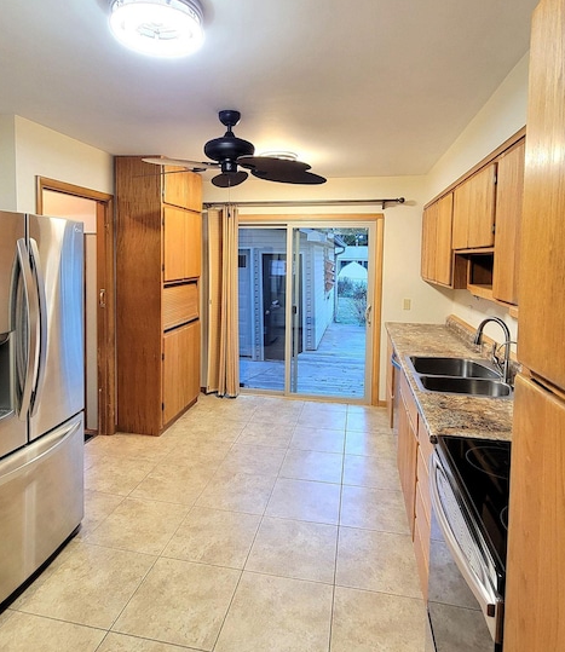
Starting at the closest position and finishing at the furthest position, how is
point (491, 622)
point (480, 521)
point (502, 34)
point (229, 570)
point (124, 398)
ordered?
point (491, 622) < point (480, 521) < point (502, 34) < point (229, 570) < point (124, 398)

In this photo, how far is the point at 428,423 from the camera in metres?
1.98

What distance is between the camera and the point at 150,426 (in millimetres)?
4342

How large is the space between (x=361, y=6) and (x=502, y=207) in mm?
999

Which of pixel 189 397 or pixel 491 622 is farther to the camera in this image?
pixel 189 397

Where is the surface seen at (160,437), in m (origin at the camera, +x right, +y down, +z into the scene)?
(-1.12, 1.03, 4.31)

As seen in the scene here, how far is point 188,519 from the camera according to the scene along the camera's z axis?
2.89 m

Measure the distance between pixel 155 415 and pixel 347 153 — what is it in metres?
2.87

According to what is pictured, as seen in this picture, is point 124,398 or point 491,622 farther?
point 124,398

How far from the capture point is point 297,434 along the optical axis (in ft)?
14.6

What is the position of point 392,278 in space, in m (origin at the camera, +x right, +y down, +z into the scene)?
(1.21, -0.51, 5.33)

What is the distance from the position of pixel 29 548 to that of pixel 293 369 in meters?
3.78

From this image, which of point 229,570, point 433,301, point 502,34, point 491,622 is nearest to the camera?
point 491,622

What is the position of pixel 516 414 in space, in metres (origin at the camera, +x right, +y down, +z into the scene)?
(0.40, 0.15, 0.82)

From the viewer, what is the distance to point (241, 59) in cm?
225

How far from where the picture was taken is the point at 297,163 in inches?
113

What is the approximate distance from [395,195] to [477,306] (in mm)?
1929

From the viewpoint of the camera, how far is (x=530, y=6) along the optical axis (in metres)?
1.83

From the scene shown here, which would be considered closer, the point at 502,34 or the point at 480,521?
the point at 480,521

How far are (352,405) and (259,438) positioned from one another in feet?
4.91

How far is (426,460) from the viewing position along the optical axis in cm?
212

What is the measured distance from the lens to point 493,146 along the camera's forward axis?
276 centimetres

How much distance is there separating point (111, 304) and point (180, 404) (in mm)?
1257
